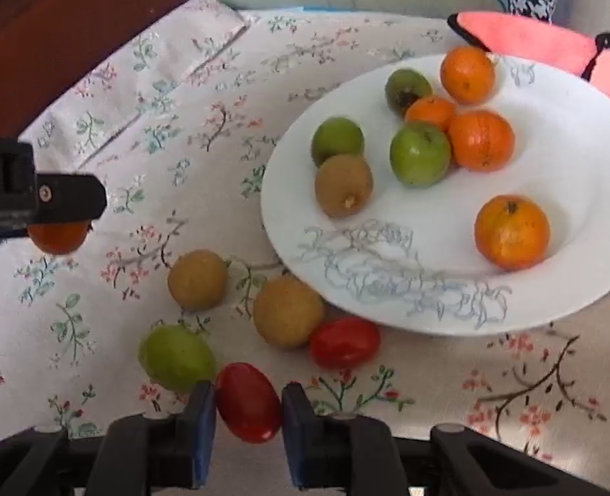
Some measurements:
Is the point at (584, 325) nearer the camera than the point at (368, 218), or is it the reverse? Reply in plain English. Going with the point at (584, 325).
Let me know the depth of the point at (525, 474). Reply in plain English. Approximately 7.2 centimeters.
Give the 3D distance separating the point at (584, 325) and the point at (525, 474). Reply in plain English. I'd say 12.9 centimeters.
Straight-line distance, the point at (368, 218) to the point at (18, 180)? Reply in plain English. Just about 16.6 centimeters.
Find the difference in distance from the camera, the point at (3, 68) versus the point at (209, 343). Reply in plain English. 10.6 centimeters more distance.
